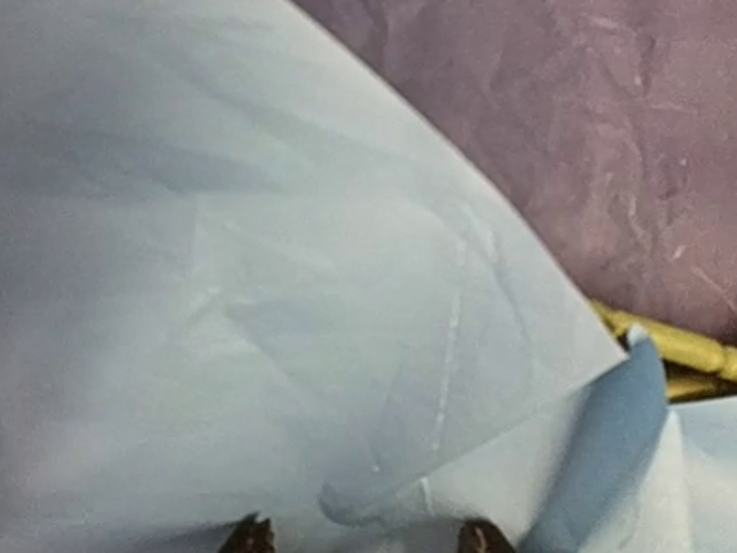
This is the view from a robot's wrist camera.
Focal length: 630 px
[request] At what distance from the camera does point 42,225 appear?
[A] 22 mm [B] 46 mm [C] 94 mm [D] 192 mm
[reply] C
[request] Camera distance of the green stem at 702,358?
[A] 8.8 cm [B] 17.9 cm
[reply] A
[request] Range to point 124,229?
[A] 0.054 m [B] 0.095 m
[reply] B
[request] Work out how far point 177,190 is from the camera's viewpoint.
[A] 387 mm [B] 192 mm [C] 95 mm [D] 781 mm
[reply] C
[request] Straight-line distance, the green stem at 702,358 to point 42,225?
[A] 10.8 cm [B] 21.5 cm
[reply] A
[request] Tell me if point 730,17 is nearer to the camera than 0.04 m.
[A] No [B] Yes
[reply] A
